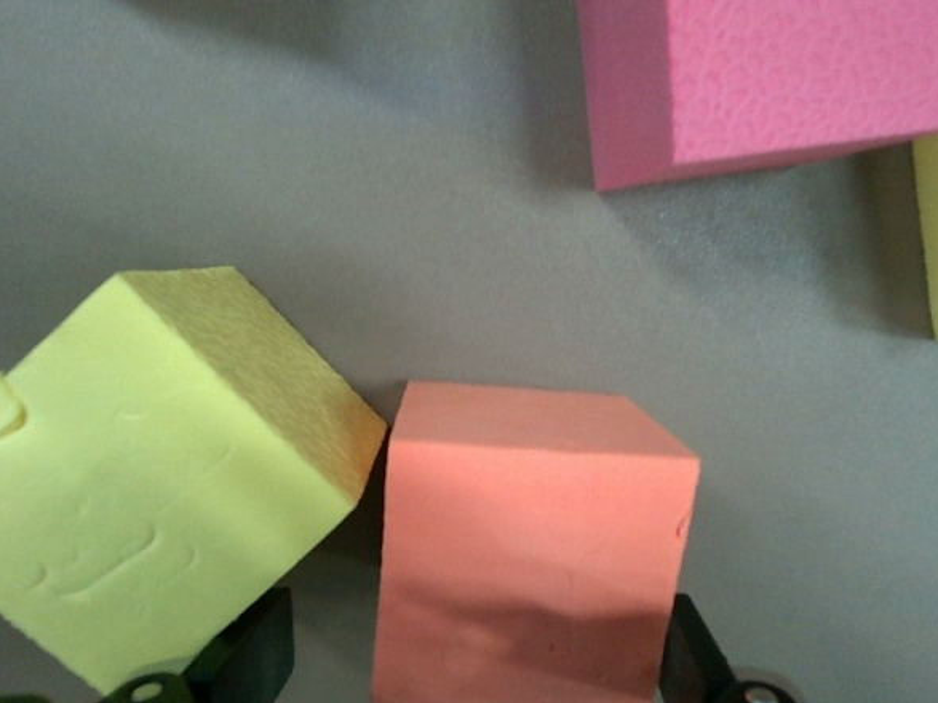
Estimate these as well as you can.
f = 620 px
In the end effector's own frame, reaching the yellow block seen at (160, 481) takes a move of 5.2 cm to the left, 5.1 cm up and 5.2 cm back.
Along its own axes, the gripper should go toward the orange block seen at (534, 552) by 1.4 cm to the right and 3.3 cm up.
